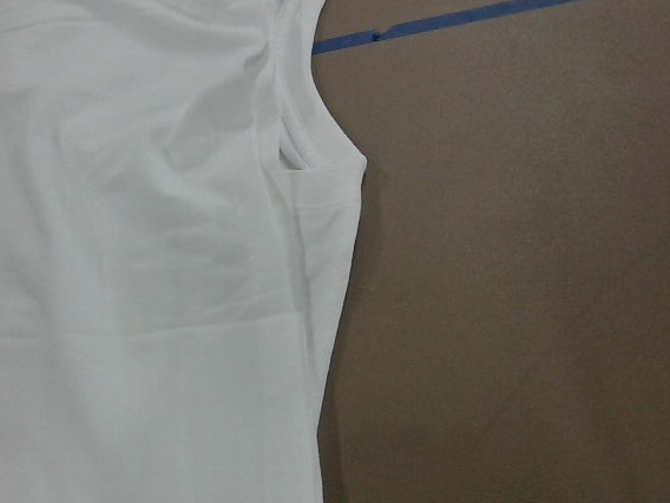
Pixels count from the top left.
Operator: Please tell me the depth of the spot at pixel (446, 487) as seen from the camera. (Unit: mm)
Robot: 242 millimeters
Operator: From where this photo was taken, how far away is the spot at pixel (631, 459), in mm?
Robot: 232 millimeters
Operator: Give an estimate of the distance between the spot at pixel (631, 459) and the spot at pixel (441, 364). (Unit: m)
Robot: 0.087 meters
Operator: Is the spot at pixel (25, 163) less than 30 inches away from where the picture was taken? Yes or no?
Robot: yes
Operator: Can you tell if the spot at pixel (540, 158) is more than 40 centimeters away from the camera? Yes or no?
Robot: no
